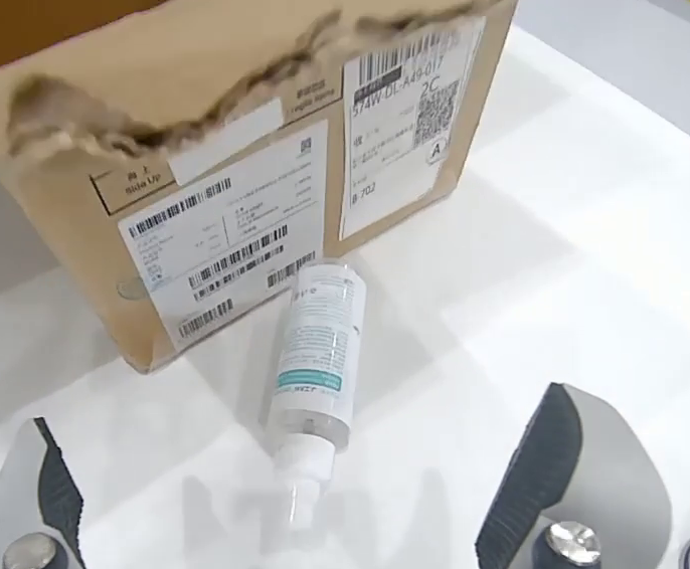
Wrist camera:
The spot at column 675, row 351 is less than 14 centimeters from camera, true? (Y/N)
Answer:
N.
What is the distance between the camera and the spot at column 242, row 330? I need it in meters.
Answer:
0.28
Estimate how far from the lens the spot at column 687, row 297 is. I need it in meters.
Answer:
0.30
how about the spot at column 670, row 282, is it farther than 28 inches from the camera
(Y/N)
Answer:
N.
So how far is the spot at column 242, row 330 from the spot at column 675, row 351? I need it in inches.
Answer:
10
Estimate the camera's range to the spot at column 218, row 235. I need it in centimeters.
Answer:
22
